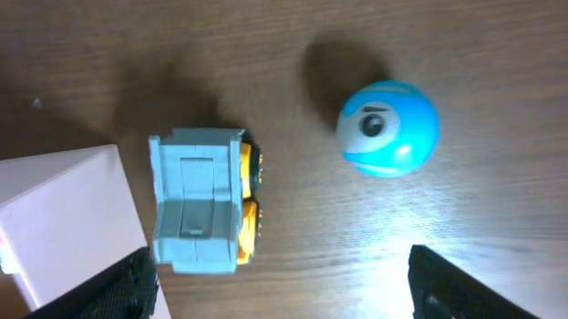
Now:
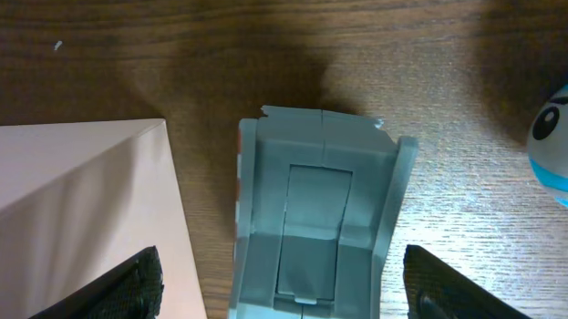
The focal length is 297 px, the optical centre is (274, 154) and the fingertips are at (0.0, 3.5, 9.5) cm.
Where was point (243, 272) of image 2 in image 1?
[161, 221]
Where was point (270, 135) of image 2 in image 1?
[166, 143]
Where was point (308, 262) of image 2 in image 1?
[198, 212]
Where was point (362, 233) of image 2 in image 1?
[225, 193]
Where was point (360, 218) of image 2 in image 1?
[223, 184]
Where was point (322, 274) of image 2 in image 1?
[206, 218]
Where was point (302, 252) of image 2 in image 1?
[195, 208]
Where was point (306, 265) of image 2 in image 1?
[197, 214]
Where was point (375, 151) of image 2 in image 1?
[221, 146]
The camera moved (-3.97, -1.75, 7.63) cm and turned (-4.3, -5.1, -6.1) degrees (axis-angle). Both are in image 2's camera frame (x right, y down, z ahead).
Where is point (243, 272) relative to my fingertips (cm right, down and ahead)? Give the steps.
In image 1: (161, 221)
Lens distortion: small
Corrected for the turn = (161, 221) rotated by (4.3, 5.1, 6.1) degrees = (187, 186)
Shift in y = 186 - 272 = -86 px
Pixels from centre = 186 - 154 = 32 px
Depth = (focal length · move down - pixels from centre · move ahead) / shift = (297 · (-1.75) - 32 · 7.63) / (-86) = (-519.75 - 244.16) / (-86) = -763.91 / (-86) = 8.9 cm
Right of the camera = (x - centre x) · depth / focal length = (243 - 274) · 8.9 / 297 = -0.9 cm
Down from the camera = (y - centre y) · depth / focal length = (272 - 154) · 8.9 / 297 = 3.5 cm
From the fingertips = (right, down, depth) - fingertips = (-0.9, 3.5, 8.9) - (0.0, 3.5, 9.5) = (-0.9, 0.0, -0.6) cm
Would closing now pinch that exact spot? yes
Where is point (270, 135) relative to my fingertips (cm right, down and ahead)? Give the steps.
In image 1: (166, 143)
Lens distortion: small
Corrected for the turn = (166, 143) rotated by (4.3, 5.1, 6.1) degrees = (197, 111)
Shift in x = 197 - 270 = -73 px
Pixels from centre = 197 - 274 = -77 px
Depth = (focal length · move right - pixels from centre · move ahead) / shift = (297 · (-3.97) - (-77) · 7.63) / (-73) = (-1179.09 - (-587.51)) / (-73) = -591.58 / (-73) = 8.1 cm
Right of the camera = (x - centre x) · depth / focal length = (270 - 274) · 8.1 / 297 = -0.1 cm
Down from the camera = (y - centre y) · depth / focal length = (135 - 154) · 8.1 / 297 = -0.5 cm
From the fingertips = (right, down, depth) - fingertips = (-0.1, -0.5, 8.1) - (0.0, 3.5, 9.5) = (-0.1, -4.0, -1.4) cm
Would closing now pinch that exact spot? no
